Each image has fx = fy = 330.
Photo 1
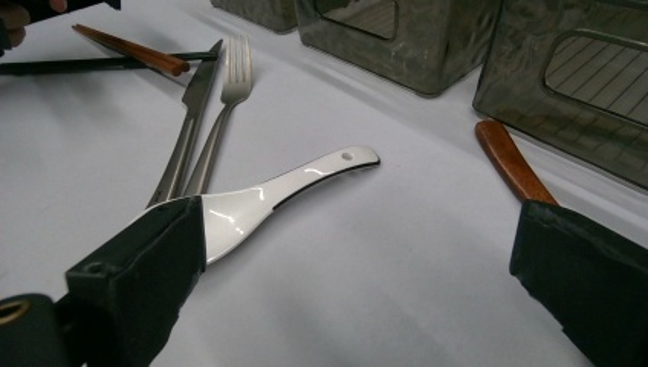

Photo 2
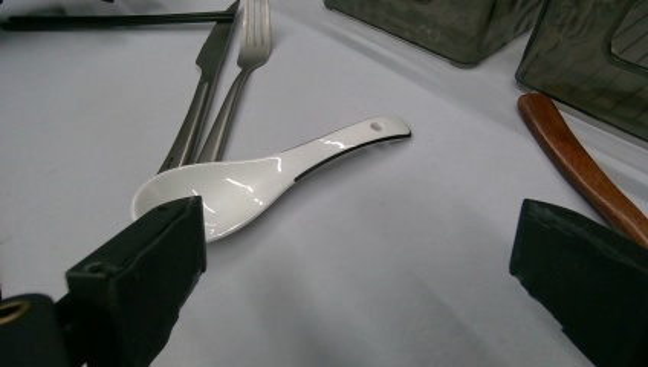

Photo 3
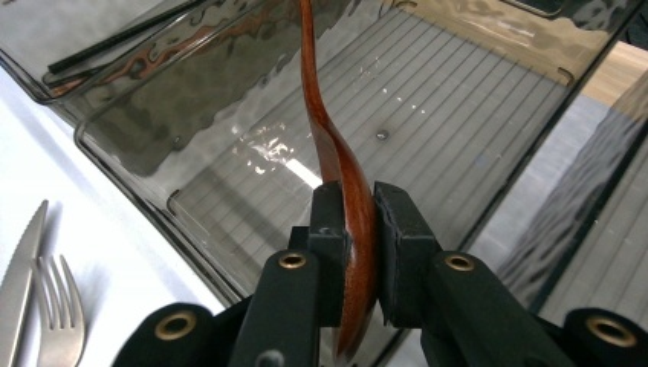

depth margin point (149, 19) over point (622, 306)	14 cm
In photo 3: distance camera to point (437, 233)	18 cm
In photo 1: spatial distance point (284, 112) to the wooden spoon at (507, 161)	14 cm
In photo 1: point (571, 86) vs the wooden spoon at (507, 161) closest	The wooden spoon at (507, 161)
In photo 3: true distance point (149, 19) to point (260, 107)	16 cm
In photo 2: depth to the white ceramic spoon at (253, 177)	15 cm
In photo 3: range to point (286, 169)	21 cm
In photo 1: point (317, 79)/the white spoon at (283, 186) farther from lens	Point (317, 79)
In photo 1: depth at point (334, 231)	16 cm
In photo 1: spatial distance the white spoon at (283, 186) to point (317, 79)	12 cm
